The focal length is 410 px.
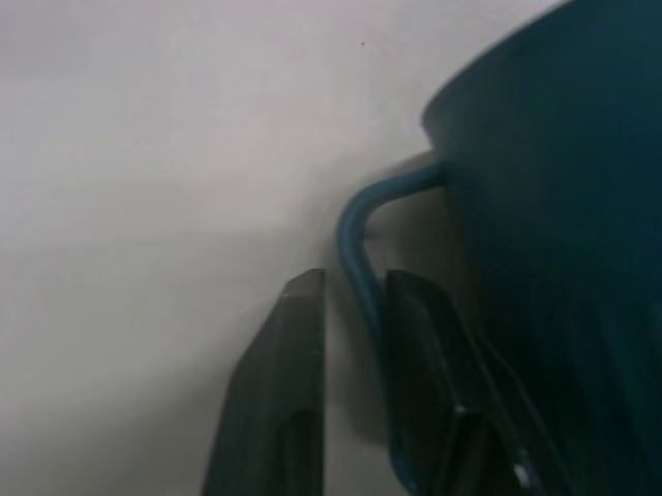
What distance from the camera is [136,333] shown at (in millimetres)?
92

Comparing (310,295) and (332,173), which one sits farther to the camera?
(332,173)

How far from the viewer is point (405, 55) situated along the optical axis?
0.108 m

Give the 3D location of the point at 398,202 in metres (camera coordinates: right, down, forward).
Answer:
(0.017, -0.012, 0.103)

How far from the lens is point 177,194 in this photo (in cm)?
9.7

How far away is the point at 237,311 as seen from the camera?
0.314ft

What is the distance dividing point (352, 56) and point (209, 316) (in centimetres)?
7.5

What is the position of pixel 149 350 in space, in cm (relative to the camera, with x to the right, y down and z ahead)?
(-4.1, 2.3, 9.2)

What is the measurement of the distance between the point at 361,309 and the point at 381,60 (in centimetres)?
6.6

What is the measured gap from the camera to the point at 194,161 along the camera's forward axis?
0.098m

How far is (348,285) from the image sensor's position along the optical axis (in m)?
0.096

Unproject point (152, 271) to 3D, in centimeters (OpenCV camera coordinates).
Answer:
(-4.1, 0.5, 9.4)

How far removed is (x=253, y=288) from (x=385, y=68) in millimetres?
66

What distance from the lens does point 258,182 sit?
99 mm

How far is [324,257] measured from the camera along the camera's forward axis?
99mm

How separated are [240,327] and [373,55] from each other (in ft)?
0.255

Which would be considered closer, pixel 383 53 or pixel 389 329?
pixel 389 329

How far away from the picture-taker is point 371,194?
9.6 cm

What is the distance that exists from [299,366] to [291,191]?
49mm
